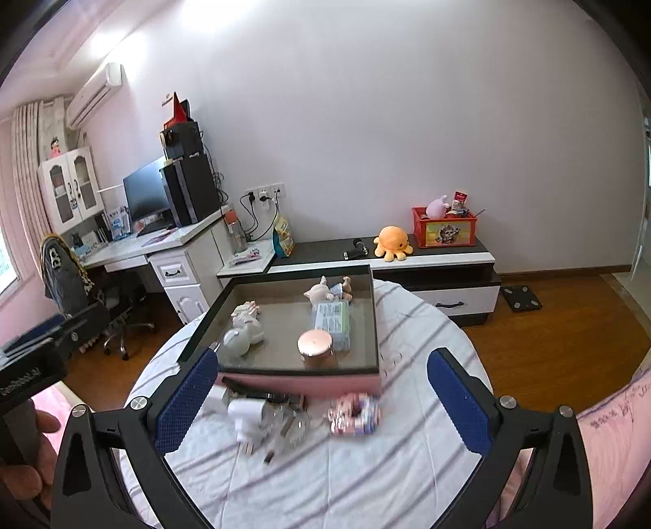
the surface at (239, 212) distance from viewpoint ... 59 in.
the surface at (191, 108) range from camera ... 46 in.
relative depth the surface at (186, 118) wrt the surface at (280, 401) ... 31 in.
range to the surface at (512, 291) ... 52 in.
